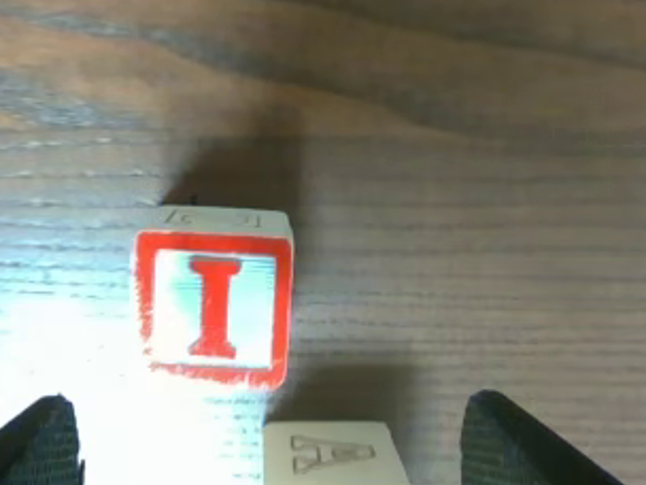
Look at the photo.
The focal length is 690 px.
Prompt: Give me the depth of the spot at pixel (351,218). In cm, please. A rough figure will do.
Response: roughly 16 cm

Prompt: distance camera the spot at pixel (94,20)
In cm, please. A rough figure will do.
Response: roughly 14 cm

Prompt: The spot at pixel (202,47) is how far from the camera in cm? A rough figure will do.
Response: roughly 15 cm

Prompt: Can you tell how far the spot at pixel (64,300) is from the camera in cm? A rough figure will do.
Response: roughly 16 cm

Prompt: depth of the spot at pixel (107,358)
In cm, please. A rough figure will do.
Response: roughly 16 cm

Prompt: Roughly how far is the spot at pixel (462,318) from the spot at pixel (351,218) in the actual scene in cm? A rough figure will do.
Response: roughly 4 cm

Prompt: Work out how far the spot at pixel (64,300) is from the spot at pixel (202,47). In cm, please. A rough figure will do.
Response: roughly 7 cm

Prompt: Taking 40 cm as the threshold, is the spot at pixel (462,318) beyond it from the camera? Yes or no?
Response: no

